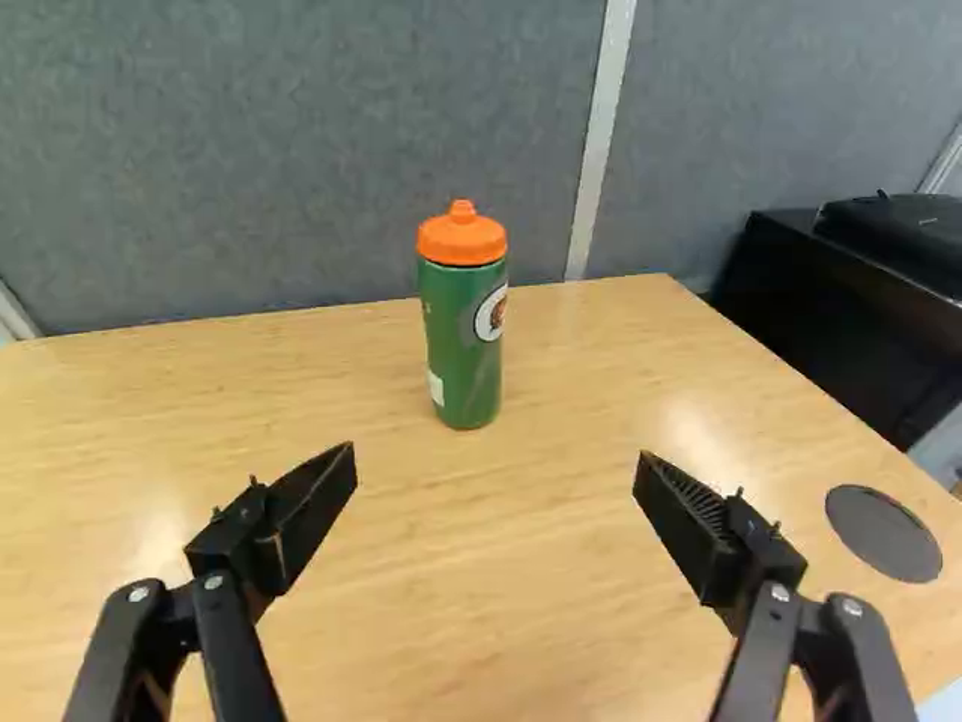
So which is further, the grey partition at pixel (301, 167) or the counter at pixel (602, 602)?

The grey partition

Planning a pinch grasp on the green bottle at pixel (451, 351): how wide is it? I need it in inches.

2.6 inches

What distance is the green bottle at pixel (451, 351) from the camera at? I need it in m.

0.308 metres

